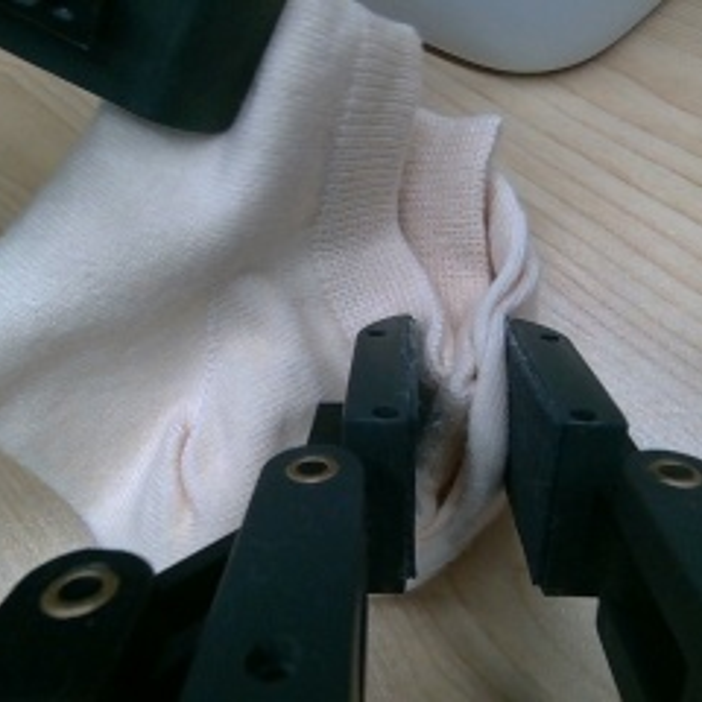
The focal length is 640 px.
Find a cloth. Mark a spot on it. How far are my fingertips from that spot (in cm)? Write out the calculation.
Where the fingertips would meet: at (455, 387), depth ≈ 11.2 cm
Cloth: at (133, 343), depth ≈ 9.1 cm
Ahead = object depth - fingertip depth = 9.1 - 11.2 = -2.1 cm
Right of the fingertips ≈ -4.8 cm
Down from the fingertips ≈ -0.7 cm
Straight-line distance = √(ahead² + right² + down²) = √((-2.1)² + (-4.8)² + (-0.7)²) = 5.3 cm
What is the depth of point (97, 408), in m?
0.094
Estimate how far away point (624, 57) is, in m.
0.164
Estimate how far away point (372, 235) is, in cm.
10.0
